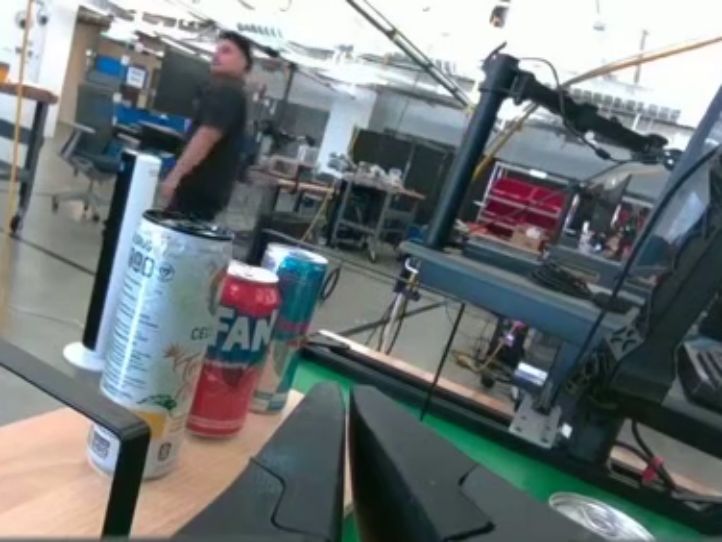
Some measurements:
Compared with the point at (95, 531), is the point at (302, 444) closer to the camera? Yes or no?

yes

Depth check: which is nearer the camera, the point at (352, 49) or the point at (321, 418)?

point at (321, 418)

What's the camera depth reading for the point at (465, 523) (millimetres)? Number only.

61

Looking at this photo, what's the depth of the point at (296, 24) (millimetres)? Number only.

4928

How far does the point at (601, 469) lie from the point of view of this shot (millimetres)? Number only.

733

